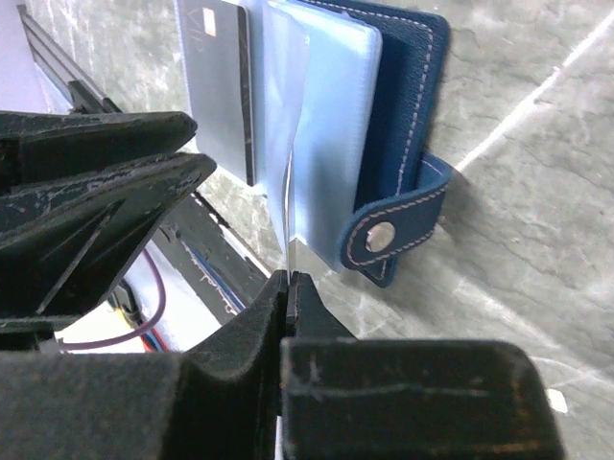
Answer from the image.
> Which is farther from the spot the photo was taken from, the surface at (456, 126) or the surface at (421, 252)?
The surface at (421, 252)
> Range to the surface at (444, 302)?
15.7 centimeters
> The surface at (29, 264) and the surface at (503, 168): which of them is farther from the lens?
The surface at (29, 264)
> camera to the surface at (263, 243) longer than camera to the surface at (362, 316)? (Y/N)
Y
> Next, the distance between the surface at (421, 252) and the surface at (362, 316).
6.0 centimeters
